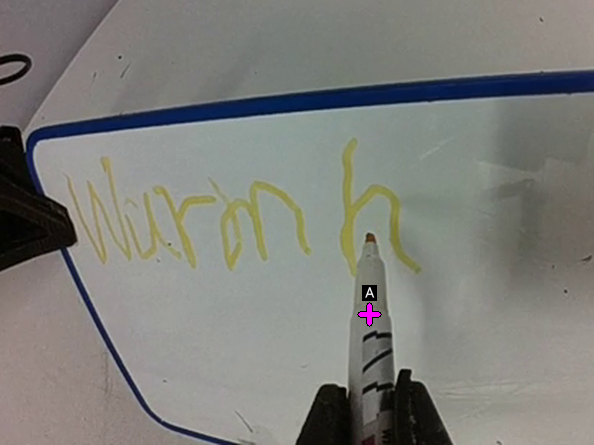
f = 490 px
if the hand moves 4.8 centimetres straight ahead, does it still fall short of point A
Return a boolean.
False
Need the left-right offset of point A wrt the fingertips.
Left 0.2 centimetres.
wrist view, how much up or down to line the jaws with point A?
Up 0.4 centimetres.
